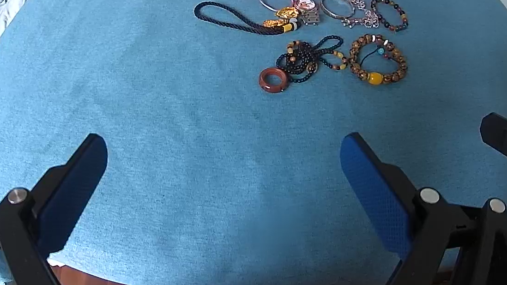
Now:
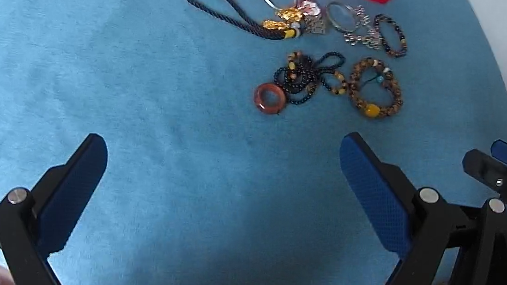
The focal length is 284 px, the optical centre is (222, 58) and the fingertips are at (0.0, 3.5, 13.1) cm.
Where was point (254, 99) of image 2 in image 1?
[259, 83]
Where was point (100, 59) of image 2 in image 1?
[129, 70]
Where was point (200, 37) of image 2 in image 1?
[209, 42]
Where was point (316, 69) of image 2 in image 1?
[316, 52]
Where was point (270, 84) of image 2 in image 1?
[273, 69]
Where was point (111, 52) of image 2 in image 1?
[138, 64]
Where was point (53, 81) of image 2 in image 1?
[92, 92]
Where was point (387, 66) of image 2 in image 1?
[387, 38]
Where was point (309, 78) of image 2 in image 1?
[309, 60]
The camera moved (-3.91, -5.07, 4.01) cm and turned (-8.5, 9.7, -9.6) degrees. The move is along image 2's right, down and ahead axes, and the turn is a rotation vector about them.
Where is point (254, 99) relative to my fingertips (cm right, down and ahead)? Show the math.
Same point in image 1: (259, 83)
Lens distortion: small
Corrected for the turn = (259, 83) rotated by (8.5, -9.7, 9.6) degrees = (210, 43)
Shift in y = 43 - 99 = -56 px
Pixels from centre = 43 - 58 = -15 px
Depth = (focal length * move down - pixels from centre * move ahead) / shift = (284 * (-5.07) - (-15) * 4.01) / (-56) = (-1439.88 - (-60.15)) / (-56) = -1379.73 / (-56) = 24.6 cm
Right of the camera = (x - centre x) * depth / focal length = (254 - 222) * 24.6 / 284 = 2.8 cm
Down from the camera = (y - centre y) * depth / focal length = (99 - 58) * 24.6 / 284 = 3.6 cm
From the fingertips = (right, down, depth) - fingertips = (2.8, 3.6, 24.6) - (0.0, 3.5, 13.1) = (2.8, 0.1, 11.5) cm
Is that point where the fingertips would close? no
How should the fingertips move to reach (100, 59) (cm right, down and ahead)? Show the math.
Same point in image 1: (129, 70)
Lens distortion: small
Corrected for the turn = (129, 70) rotated by (8.5, -9.7, 9.6) degrees = (74, 6)
Shift in y = 6 - 59 = -53 px
Pixels from centre = 6 - 58 = -52 px
Depth = (focal length * move down - pixels from centre * move ahead) / shift = (284 * (-5.07) - (-52) * 4.01) / (-53) = (-1439.88 - (-208.52)) / (-53) = -1231.36 / (-53) = 23.2 cm
Right of the camera ~ -10.7 cm
Down from the camera ~ 0.1 cm
From the fingertips = (right, down, depth) - fingertips = (-10.7, 0.1, 23.2) - (0.0, 3.5, 13.1) = (-10.7, -3.4, 10.1) cm
Is that point where the fingertips would close? no
